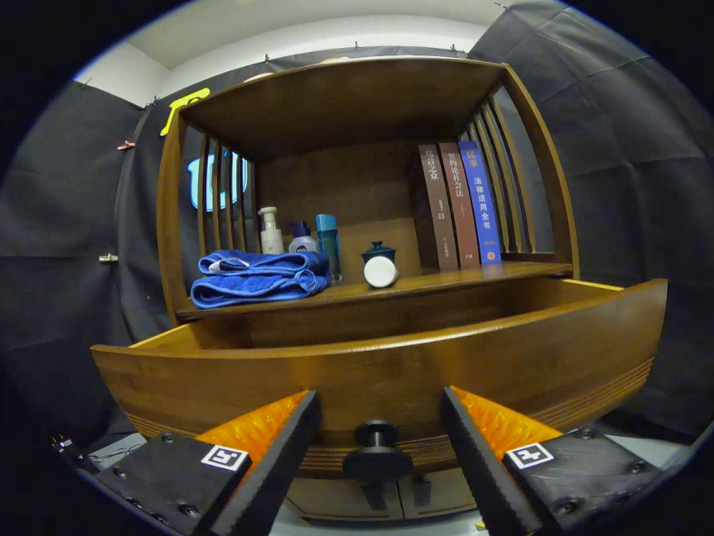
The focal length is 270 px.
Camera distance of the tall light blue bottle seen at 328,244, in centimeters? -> ~50.3 centimeters
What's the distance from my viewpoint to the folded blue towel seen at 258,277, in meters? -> ~0.325 meters
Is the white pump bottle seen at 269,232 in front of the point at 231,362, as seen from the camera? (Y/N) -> N
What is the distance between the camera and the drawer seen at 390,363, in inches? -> ~5.3 inches
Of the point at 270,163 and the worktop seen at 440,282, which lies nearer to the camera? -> The worktop seen at 440,282
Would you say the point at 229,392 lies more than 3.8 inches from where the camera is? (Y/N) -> Y
